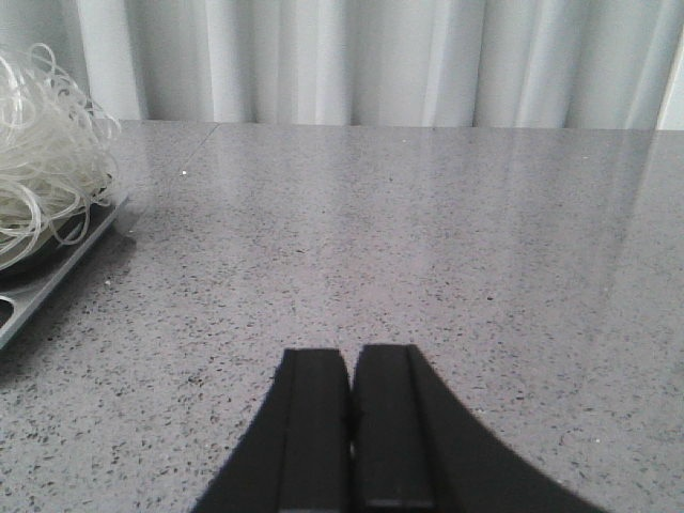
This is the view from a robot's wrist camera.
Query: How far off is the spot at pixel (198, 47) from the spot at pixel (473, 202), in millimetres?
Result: about 420 millimetres
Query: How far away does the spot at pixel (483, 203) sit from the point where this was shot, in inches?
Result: about 17.5 inches
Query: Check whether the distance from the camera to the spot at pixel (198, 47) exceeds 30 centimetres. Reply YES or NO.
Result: YES
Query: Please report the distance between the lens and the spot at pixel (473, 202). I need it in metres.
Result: about 0.447 metres
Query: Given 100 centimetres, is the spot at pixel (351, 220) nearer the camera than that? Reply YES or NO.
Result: YES
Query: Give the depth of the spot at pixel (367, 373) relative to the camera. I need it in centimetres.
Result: about 9.8 centimetres
